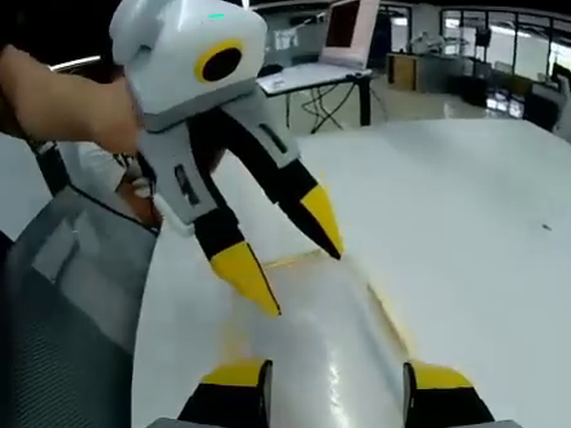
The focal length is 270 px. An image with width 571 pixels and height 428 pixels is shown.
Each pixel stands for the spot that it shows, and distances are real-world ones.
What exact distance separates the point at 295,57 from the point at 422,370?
5353mm

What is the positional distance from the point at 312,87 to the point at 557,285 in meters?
0.625

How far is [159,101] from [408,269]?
0.937 ft

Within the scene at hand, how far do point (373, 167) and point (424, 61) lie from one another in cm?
460.6

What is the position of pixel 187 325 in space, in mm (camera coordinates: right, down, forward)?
(-114, 120, 277)

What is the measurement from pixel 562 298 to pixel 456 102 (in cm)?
463.1

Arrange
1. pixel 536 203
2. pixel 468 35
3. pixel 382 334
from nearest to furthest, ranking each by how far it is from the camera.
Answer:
pixel 382 334, pixel 536 203, pixel 468 35

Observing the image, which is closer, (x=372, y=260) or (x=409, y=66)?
(x=372, y=260)

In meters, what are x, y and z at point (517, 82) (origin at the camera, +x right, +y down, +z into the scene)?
(3.578, -2.344, 2.892)

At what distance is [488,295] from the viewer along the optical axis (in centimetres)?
22.6

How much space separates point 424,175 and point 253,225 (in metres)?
0.310

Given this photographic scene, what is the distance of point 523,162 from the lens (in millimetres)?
453

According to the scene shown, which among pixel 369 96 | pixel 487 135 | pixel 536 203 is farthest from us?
pixel 369 96

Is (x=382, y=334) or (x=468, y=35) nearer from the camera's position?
(x=382, y=334)

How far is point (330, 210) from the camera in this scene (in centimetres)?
18.0

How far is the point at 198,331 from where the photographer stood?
0.268 metres

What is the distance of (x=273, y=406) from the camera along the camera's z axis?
0.190m

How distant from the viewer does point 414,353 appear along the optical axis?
201 millimetres

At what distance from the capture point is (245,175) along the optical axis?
21.64 inches

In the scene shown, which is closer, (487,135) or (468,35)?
(487,135)

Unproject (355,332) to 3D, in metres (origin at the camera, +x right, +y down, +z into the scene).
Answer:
(0.063, 0.111, 0.234)

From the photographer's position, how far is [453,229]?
0.319 m

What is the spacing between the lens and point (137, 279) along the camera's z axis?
0.365 metres
